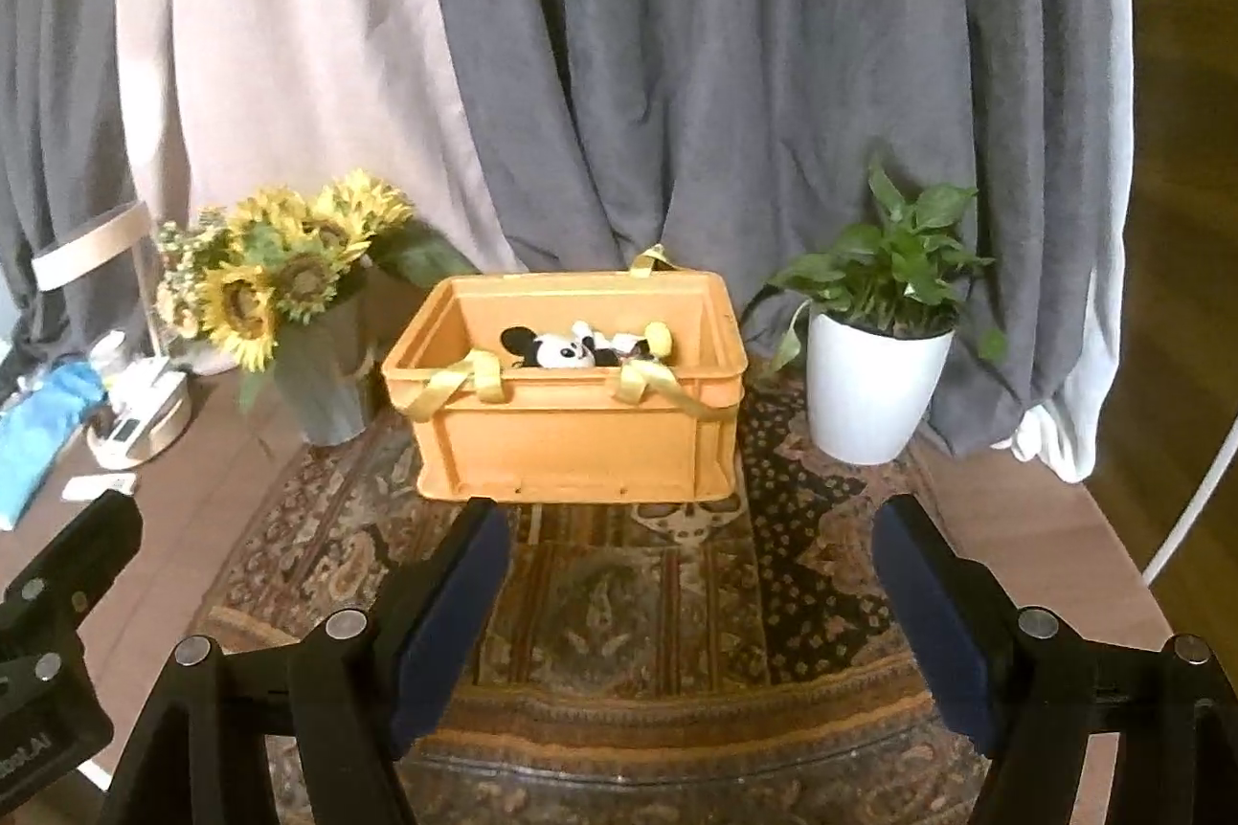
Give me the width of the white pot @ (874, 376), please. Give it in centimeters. 12.1 cm
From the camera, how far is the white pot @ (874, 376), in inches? 19.8 in
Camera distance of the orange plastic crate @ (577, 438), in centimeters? 47.4 cm
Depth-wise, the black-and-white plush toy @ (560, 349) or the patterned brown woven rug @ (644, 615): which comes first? the patterned brown woven rug
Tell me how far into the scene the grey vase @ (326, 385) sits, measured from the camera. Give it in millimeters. 505 mm
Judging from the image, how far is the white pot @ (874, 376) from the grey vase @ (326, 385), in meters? 0.526 m
